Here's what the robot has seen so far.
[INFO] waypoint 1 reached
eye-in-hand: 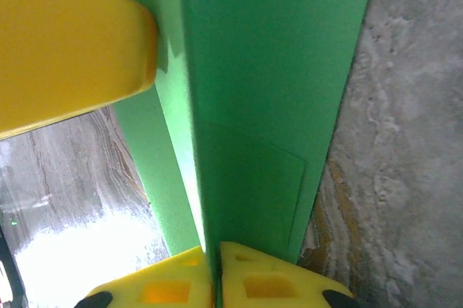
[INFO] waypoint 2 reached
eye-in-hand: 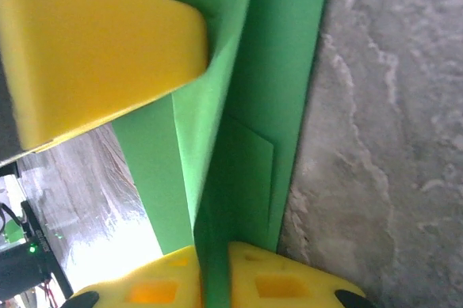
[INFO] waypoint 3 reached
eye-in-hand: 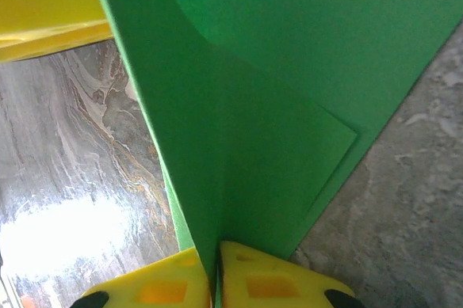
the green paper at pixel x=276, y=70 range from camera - 71 millimeters.
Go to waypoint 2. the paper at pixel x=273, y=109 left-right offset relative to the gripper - Right: 12 millimeters.
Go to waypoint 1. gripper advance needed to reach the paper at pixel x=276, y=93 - 7 millimeters.
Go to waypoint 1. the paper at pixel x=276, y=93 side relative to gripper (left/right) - Right.
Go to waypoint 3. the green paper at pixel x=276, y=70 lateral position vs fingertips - Right: 13 millimeters.
